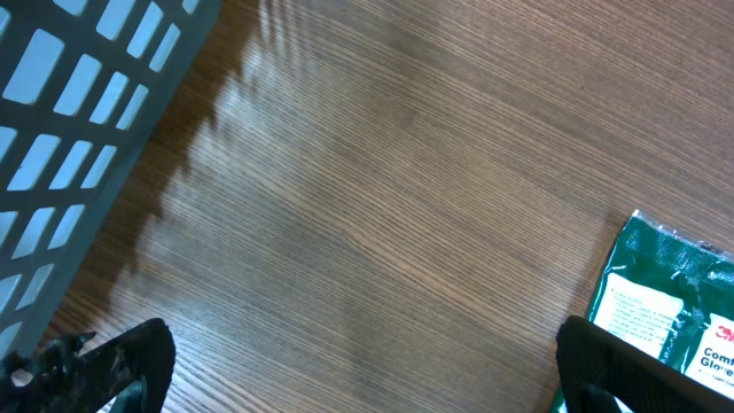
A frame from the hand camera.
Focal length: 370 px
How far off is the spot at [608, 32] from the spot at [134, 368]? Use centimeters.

32.0 cm.

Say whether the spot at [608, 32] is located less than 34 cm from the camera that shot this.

Yes.

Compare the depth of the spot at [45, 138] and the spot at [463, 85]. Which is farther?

The spot at [463, 85].

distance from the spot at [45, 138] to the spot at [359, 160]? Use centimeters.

16.2 cm.

